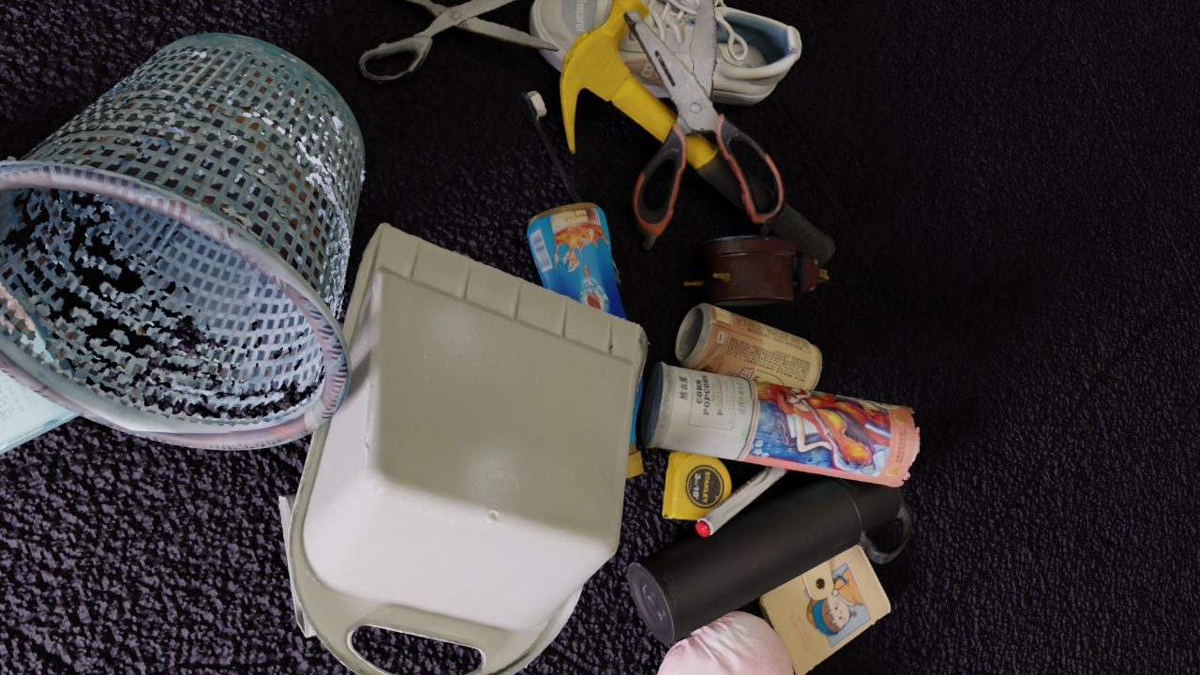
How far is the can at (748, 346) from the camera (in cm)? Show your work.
Edge pixels: (677, 332), (822, 361)
True span across the line of sight ≈ 12.7 cm
Apparent span = √((822 - 677)² + (361 - 332)²) = 148 px
Focal length ≈ 860 px
Depth = focal length × true span / apparent span = 860 × 12.7 / 148 = 73.8 cm
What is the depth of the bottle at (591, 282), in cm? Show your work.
Edge pixels: (561, 205), (629, 477)
True span across the line of sight ≈ 22.4 cm
Apparent span = √((629 - 561)² + (477 - 205)²) = 280 px
Depth = focal length × true span / apparent span = 860 × 22.4 / 280 = 68.8 cm
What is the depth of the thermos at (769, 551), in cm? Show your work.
Edge pixels: (634, 603), (903, 499)
True span across the line of sight ≈ 23.8 cm
Apparent span = √((903 - 634)² + (603 - 499)²) = 288 px
Depth = focal length × true span / apparent span = 860 × 23.8 / 288 = 71.1 cm
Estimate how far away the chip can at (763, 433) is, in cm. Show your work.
Edge pixels: (645, 403), (919, 448)
True span across the line of sight ≈ 22.8 cm
Apparent span = √((919 - 645)² + (448 - 403)²) = 278 px
Depth = focal length × true span / apparent span = 860 × 22.8 / 278 = 70.5 cm
